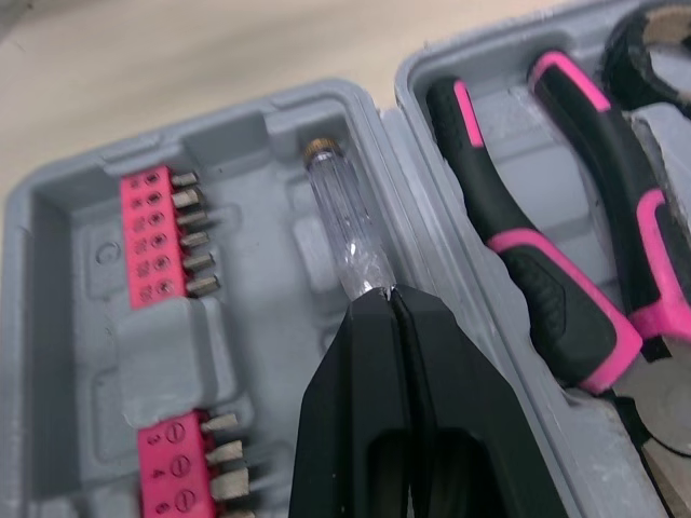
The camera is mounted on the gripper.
What is the range offset of the spot at pixel <134, 491> behind the spot at pixel <369, 364>? Roughly is fine. Answer in a sentence.

The depth offset of the spot at pixel <134, 491> relative to the spot at pixel <369, 364> is 4 cm.

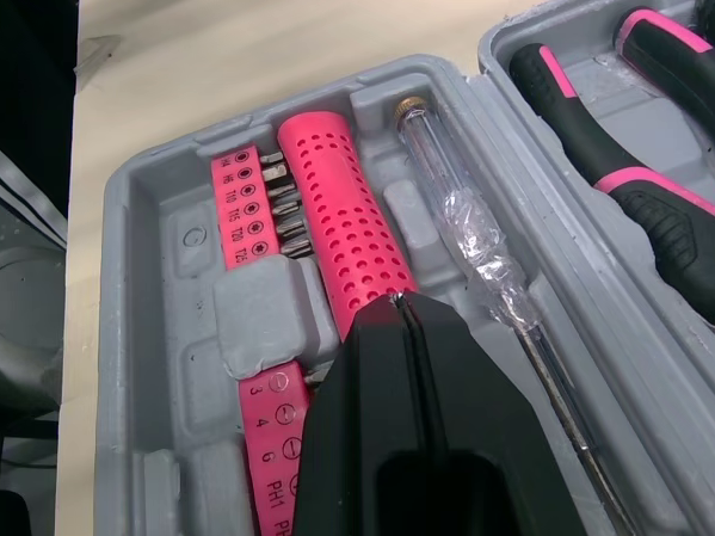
What is the range offset of the spot at pixel <437, 172> behind the spot at pixel <642, 253>? Roughly is fine. Answer in a sentence.

The depth offset of the spot at pixel <437, 172> relative to the spot at pixel <642, 253> is 3 cm.

